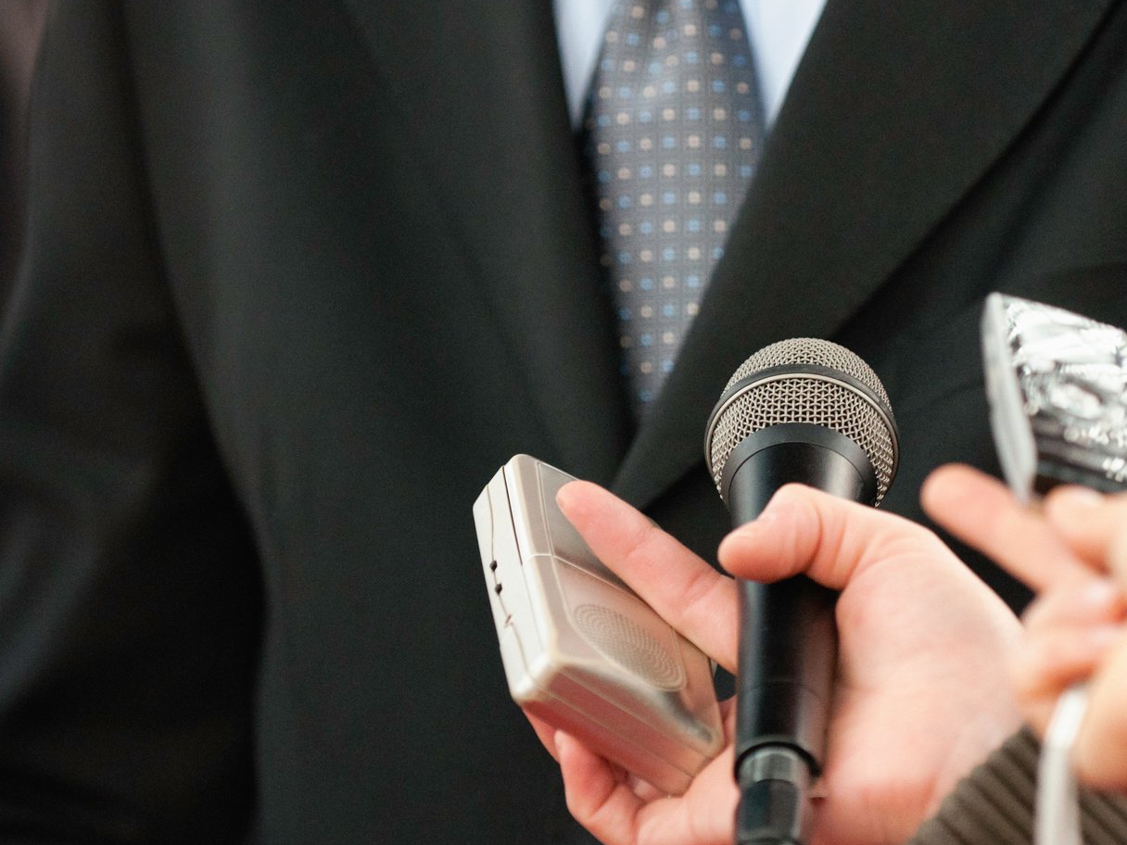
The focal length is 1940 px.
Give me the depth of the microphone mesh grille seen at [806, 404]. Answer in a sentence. From the lens, the microphone mesh grille seen at [806, 404] is about 0.55 meters away.
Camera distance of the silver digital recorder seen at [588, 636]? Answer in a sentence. The silver digital recorder seen at [588, 636] sits 0.54 meters from the camera.
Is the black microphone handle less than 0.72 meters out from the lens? Yes
